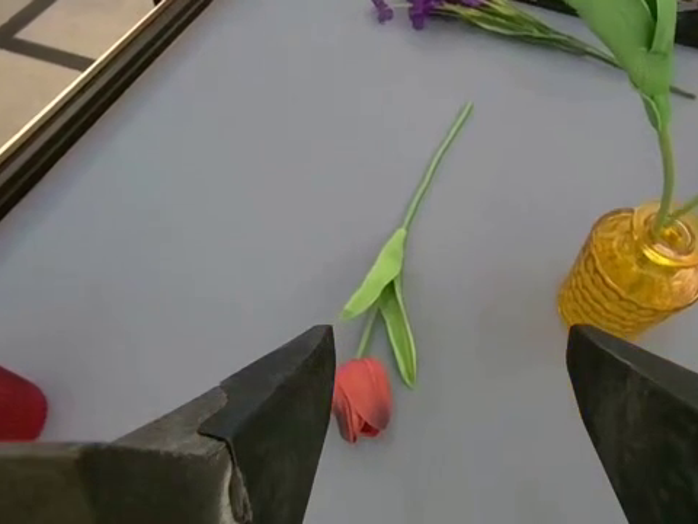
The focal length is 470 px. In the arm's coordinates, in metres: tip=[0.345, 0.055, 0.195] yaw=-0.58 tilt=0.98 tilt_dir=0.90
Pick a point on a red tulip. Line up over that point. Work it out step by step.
Red tulip: pixel (362, 399)
Where the gripper would land: (386, 503)
Error right in the picture ≈ -0.018 m
Error up in the picture ≈ 0.048 m
Picture right, in the arm's axes = (cos(yaw), sin(yaw)) = (cos(-0.58), sin(-0.58)) = (0.836, -0.548)
Picture up, in the arm's axes = (-sin(yaw), cos(yaw)) = (0.548, 0.836)
Move = error right × picture right + error up × picture up = -0.018 × (0.836, -0.548) + 0.048 × (0.548, 0.836) = (0.011, 0.050) m
Goal = tip + move = (0.345, 0.055) + (0.011, 0.050) = (0.356, 0.105) m
Length of the move = √(0.011² + 0.050²) = 0.051 m
Lined up to begin with (within 0.02 m)? 0.051 ≥ 0.02, so no
